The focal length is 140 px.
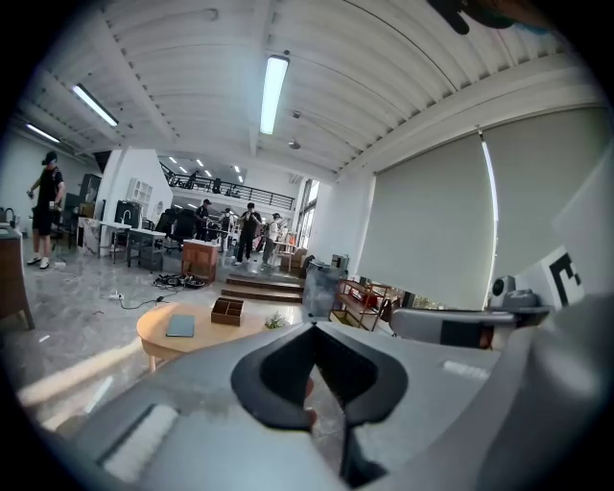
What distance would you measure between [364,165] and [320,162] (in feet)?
3.105

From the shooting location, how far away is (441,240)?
1.153 meters

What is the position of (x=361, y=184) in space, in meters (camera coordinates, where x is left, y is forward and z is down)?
(-0.859, 2.249, -1.080)

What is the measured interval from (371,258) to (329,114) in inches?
83.00

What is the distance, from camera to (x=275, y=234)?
3.913 meters

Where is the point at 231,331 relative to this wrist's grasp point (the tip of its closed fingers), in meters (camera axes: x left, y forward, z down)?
(0.476, 0.623, 0.442)

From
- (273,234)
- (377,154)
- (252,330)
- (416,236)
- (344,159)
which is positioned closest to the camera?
(252,330)

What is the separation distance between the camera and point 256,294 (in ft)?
7.346

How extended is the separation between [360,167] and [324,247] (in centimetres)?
177.0

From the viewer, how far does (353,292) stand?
6.869 feet

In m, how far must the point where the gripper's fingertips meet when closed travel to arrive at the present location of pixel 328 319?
2.172

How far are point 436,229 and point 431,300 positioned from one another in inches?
28.70

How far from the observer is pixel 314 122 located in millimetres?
1710

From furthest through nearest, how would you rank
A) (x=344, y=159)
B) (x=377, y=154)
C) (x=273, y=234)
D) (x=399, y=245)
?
1. (x=273, y=234)
2. (x=344, y=159)
3. (x=377, y=154)
4. (x=399, y=245)

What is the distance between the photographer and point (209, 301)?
171.0cm

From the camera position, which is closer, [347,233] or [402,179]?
[402,179]

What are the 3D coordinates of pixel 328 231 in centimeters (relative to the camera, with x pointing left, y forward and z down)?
(-40.1, 312.1, -36.9)

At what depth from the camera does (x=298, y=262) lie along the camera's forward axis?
13.502 ft

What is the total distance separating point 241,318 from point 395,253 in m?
1.771

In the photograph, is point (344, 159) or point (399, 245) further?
point (344, 159)

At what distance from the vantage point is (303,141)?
2172 mm

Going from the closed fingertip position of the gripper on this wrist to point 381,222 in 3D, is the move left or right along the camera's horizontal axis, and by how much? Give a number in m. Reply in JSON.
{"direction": "right", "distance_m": 1.021}

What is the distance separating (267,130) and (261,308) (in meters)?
2.523

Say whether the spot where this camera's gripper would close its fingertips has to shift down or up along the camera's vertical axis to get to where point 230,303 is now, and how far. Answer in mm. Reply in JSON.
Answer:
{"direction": "down", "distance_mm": 321}

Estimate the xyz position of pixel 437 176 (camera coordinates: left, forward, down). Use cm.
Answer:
(-142.8, 120.6, -80.3)

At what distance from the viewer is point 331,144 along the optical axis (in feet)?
6.974

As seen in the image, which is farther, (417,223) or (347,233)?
(347,233)
